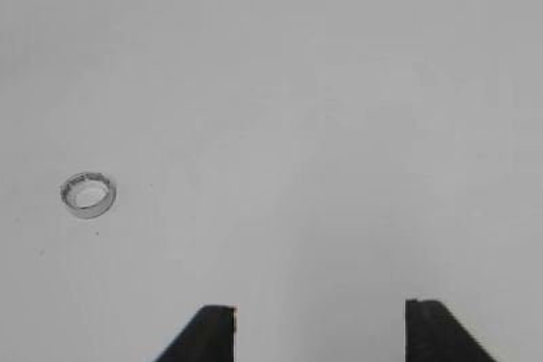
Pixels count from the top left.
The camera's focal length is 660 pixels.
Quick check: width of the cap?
~3.4 centimeters

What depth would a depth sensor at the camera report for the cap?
~42.6 centimeters

